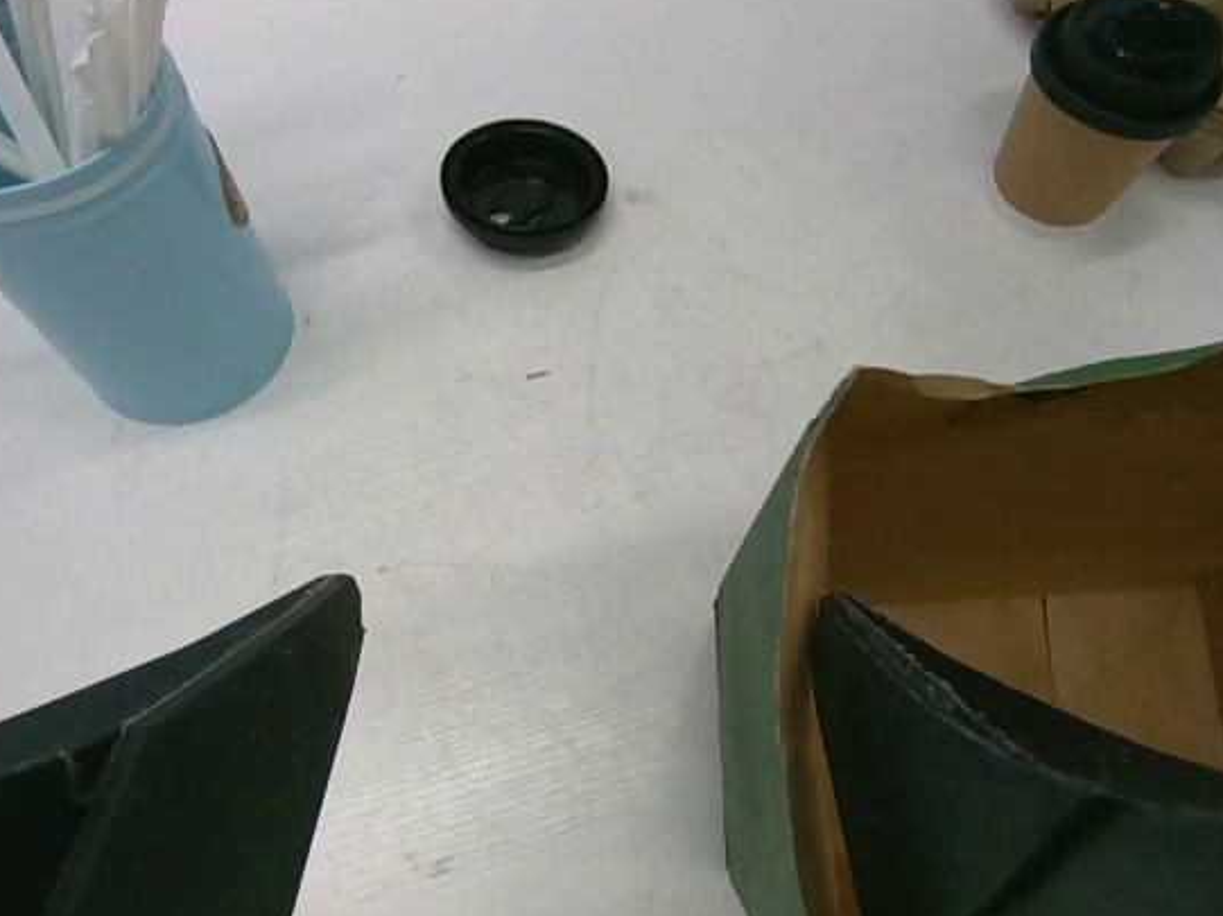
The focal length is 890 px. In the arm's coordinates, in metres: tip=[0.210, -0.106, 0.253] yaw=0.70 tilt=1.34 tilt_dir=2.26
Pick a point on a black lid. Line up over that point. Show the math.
Black lid: pixel (1126, 59)
Spot straight below the gripper: (584, 800)
Error right in the picture ≈ 0.242 m
Error up in the picture ≈ 0.314 m
Picture right, in the arm's axes = (cos(yaw), sin(yaw)) = (cos(0.70), sin(0.70)) = (0.765, 0.644)
Picture up, in the arm's axes = (-sin(yaw), cos(yaw)) = (-0.644, 0.765)
Move = error right × picture right + error up × picture up = 0.242 × (0.765, 0.644) + 0.314 × (-0.644, 0.765) = (-0.017, 0.396) m
Target = tip + move = (0.210, -0.106) + (-0.017, 0.396) = (0.193, 0.290) m
Length of the move = √((-0.017)² + 0.396²) = 0.396 m
Lined up already (within 0.02 m)? 0.396 ≥ 0.02, so no
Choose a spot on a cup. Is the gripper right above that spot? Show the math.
Cup: pixel (132, 258)
Spot straight below the gripper: (584, 800)
Error right in the picture ≈ -0.179 m
Error up in the picture ≈ 0.180 m
Picture right, in the arm's axes = (cos(yaw), sin(yaw)) = (cos(0.70), sin(0.70)) = (0.765, 0.644)
Picture up, in the arm's axes = (-sin(yaw), cos(yaw)) = (-0.644, 0.765)
Move = error right × picture right + error up × picture up = -0.179 × (0.765, 0.644) + 0.180 × (-0.644, 0.765) = (-0.253, 0.022) m
Target = tip + move = (0.210, -0.106) + (-0.253, 0.022) = (-0.043, -0.084) m
Length of the move = √((-0.253)² + 0.022²) = 0.254 m
Lined up (within 0.02 m)? 0.254 ≥ 0.02, so no
